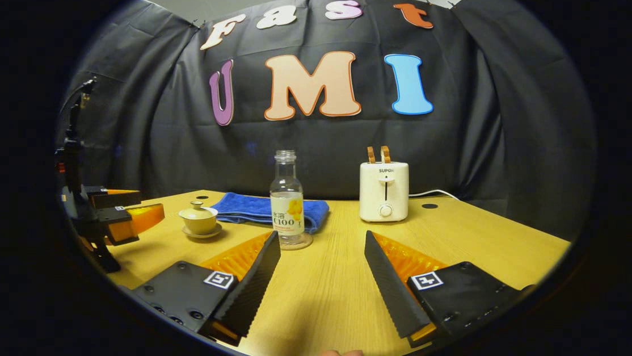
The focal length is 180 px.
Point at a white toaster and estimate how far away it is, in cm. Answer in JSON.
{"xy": [384, 191], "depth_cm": 39.9}
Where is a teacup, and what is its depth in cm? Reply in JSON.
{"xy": [199, 220], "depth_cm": 25.9}
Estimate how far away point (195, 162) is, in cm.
67.5
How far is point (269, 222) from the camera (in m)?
0.397
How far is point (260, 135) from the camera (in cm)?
67.0
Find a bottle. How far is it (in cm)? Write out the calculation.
Position in the image: (287, 200)
Endpoints: (270, 203), (303, 196)
Apparent span = √((303 - 270)² + (203 - 196)²) = 34 px
Actual span ≈ 6.1 cm
Depth = focal length · actual span / apparent span = 180 · 6.1 / 34 = 32.3 cm
